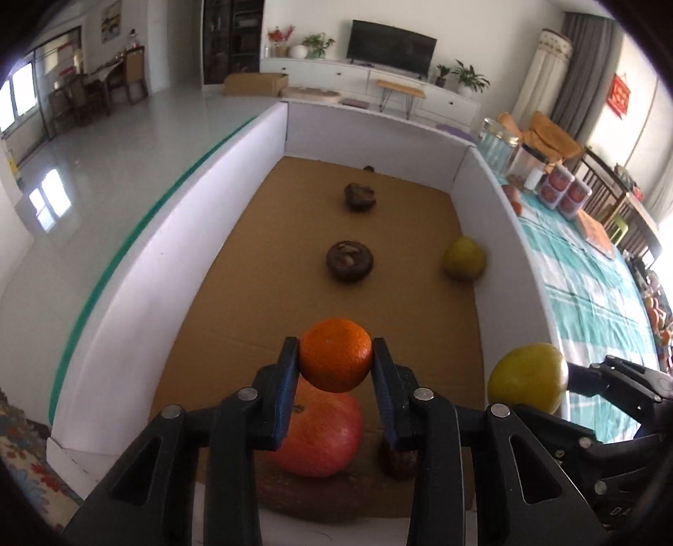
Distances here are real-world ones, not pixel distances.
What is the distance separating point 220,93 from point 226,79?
0.322 metres

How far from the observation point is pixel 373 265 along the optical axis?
0.874ft

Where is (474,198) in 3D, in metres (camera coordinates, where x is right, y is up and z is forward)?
(0.182, 0.102, 0.289)

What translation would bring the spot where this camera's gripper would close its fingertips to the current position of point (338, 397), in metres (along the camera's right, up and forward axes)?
(0.003, -0.034, 0.007)

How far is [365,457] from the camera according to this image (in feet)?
0.514

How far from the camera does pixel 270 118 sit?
0.907 feet

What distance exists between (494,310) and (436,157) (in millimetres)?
250

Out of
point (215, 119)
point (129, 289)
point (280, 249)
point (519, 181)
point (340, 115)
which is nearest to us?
point (129, 289)

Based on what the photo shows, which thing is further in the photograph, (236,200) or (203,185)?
(236,200)

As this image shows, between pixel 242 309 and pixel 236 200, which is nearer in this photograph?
pixel 242 309

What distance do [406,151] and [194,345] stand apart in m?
0.369

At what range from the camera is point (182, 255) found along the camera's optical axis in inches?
7.27

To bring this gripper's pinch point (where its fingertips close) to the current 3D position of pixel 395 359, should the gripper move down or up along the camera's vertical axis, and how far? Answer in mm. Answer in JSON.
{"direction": "down", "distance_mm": 35}

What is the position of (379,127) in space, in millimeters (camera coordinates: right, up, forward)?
(66, 219, 327)

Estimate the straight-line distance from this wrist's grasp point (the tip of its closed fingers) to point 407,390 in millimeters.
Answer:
59

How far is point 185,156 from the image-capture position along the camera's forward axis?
1.408 metres

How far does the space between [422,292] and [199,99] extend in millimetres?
3185

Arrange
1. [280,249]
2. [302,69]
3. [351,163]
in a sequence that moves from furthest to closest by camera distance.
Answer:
[302,69], [351,163], [280,249]

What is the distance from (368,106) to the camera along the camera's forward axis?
6.982 ft

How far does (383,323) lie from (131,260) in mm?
206

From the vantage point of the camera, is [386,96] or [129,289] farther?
[386,96]

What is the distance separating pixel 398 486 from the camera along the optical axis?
0.145 meters

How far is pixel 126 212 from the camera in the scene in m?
1.081

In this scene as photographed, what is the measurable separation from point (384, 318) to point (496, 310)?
10.9 cm

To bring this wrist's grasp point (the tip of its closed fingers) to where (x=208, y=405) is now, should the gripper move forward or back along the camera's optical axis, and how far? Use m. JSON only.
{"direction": "forward", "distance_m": 0.032}

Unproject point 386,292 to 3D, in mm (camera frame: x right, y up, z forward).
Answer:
(52, -14, 248)

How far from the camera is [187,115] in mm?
1834
